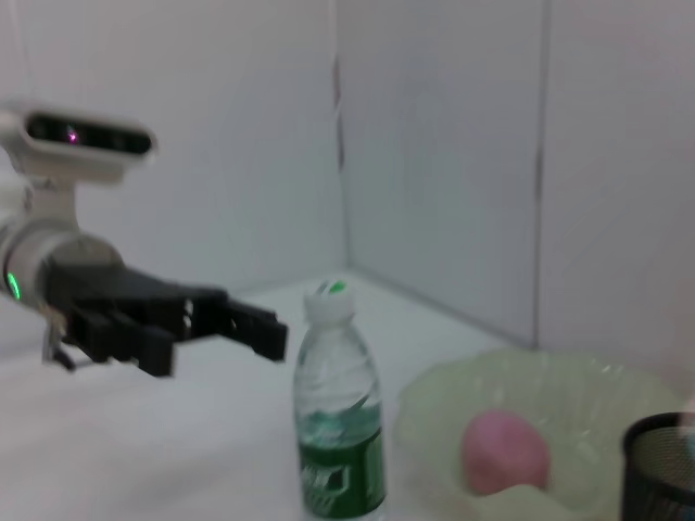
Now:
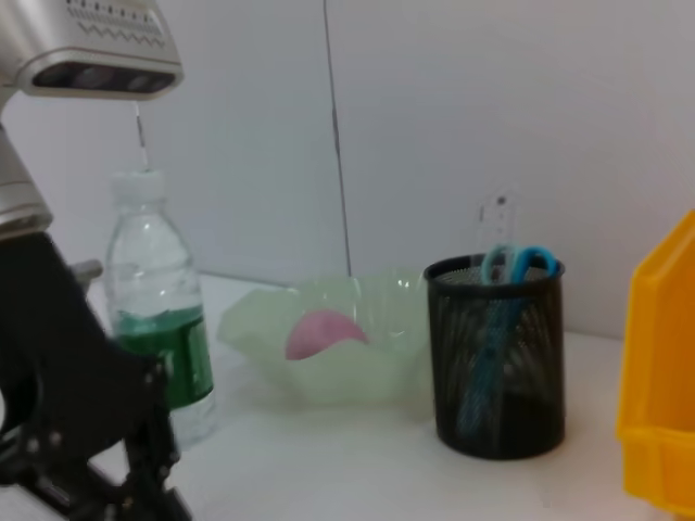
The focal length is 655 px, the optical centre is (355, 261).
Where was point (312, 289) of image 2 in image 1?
[493, 363]
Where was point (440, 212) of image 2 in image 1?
[649, 292]
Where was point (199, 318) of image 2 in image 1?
[377, 431]
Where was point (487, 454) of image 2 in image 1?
out of view
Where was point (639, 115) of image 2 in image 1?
out of view
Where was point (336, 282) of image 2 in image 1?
[519, 359]
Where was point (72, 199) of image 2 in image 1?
[269, 200]
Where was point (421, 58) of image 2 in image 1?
[648, 122]
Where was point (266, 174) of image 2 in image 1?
[455, 204]
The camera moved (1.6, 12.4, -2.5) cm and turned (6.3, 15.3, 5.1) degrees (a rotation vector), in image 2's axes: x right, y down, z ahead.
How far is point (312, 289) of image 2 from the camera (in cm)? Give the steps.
In image 1: (493, 363)
Lens distortion: small
With the camera's turn undone = (493, 363) rotated by (-6.3, -15.3, -5.1) degrees = (329, 431)
Parallax in y = 431 - 289 = 142 px
Pixels from centre = 431 - 261 = 170 px
Depth = (focal length * move down - pixels from centre * move ahead) / parallax = (655 * 12.4 - 170 * (-2.5)) / 142 = (8122 - (-425)) / 142 = 8547 / 142 = 60.2 cm
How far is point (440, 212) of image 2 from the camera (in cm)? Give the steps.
In image 1: (649, 292)
Lens distortion: small
With the camera's turn undone = (649, 292) rotated by (-6.3, -15.3, -5.1) degrees = (463, 343)
Parallax in y = 343 - 212 = 131 px
Pixels from centre = 343 - 261 = 82 px
Depth = (focal length * move down - pixels from centre * move ahead) / parallax = (655 * 12.4 - 82 * (-2.5)) / 131 = (8122 - (-205)) / 131 = 8327 / 131 = 63.6 cm
